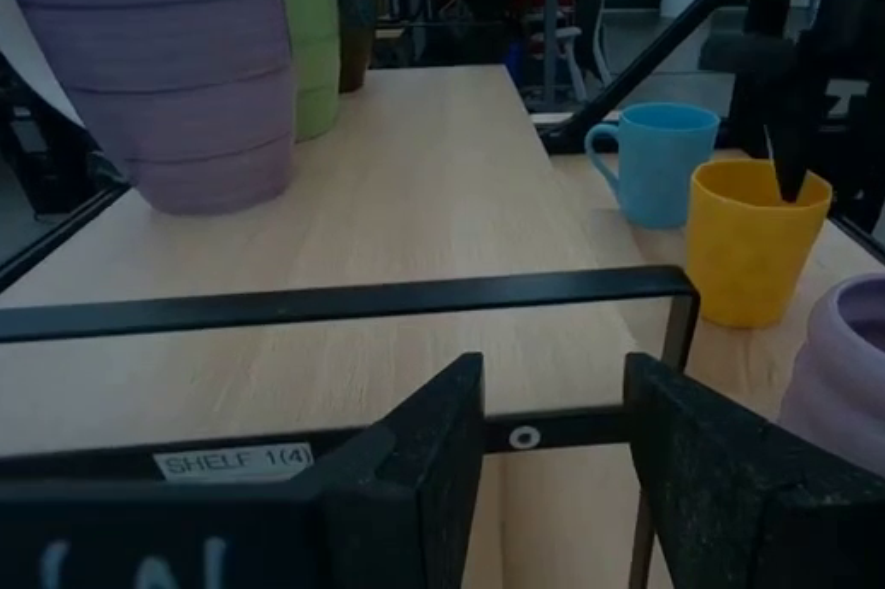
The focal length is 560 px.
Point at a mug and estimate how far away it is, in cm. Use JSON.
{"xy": [658, 139], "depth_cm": 47.6}
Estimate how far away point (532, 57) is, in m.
3.12
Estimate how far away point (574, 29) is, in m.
2.98
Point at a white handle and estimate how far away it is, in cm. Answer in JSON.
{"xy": [5, 19], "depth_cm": 18.1}
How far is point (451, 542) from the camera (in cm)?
7.5
